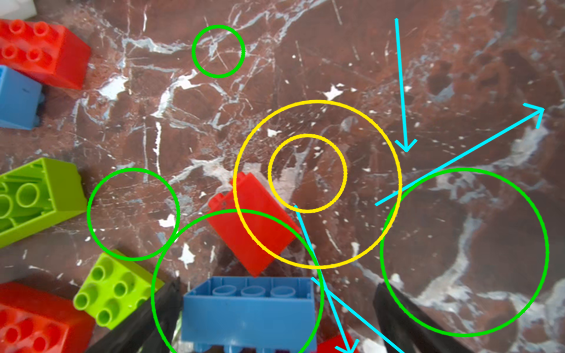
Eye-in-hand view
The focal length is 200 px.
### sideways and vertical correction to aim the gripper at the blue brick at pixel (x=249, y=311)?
Left by 1.0 centimeters, down by 0.1 centimeters.

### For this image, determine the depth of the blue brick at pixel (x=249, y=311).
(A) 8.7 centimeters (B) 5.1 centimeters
A

